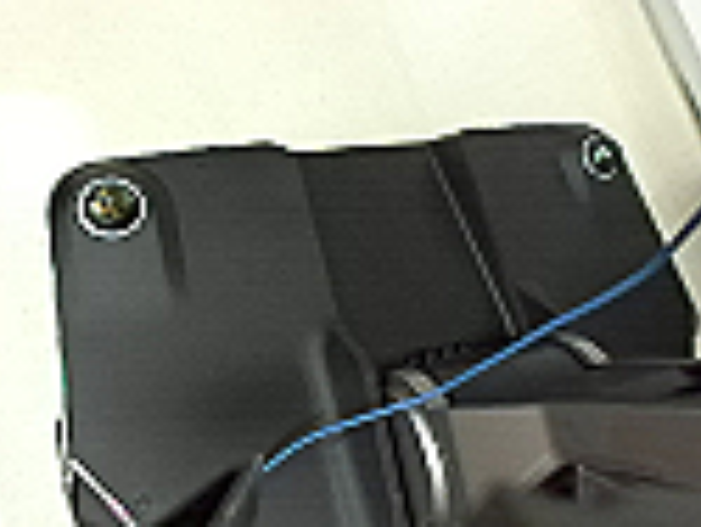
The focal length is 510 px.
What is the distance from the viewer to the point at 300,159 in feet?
1.73

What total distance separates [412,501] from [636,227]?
438 mm

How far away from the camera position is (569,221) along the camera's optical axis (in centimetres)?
57.4

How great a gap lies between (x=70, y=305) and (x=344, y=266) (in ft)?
0.80

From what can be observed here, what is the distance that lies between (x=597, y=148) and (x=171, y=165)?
19.18 inches

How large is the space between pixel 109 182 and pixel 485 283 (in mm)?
373

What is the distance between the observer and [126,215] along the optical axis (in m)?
0.42

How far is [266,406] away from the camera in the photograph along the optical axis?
0.40m

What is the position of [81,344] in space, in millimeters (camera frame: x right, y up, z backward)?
(-208, -63, -388)

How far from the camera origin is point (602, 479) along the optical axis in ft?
0.84

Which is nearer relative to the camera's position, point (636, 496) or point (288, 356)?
point (636, 496)

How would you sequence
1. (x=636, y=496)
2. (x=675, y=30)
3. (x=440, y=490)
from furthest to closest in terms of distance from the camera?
(x=675, y=30) → (x=440, y=490) → (x=636, y=496)

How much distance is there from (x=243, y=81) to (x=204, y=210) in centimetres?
45.5

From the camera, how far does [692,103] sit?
3.612 feet

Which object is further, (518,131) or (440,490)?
(518,131)

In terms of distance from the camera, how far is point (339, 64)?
0.88 meters

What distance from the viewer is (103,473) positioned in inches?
14.40

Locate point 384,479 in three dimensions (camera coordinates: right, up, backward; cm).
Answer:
(2.4, -15.9, -37.5)

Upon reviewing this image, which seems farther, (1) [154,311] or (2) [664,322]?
(2) [664,322]

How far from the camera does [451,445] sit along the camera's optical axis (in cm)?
33.6

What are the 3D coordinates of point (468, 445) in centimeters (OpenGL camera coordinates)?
(7.5, -11.7, -32.7)

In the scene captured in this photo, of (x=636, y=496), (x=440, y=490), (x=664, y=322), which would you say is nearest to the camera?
(x=636, y=496)

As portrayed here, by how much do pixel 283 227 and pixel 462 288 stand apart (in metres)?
0.20
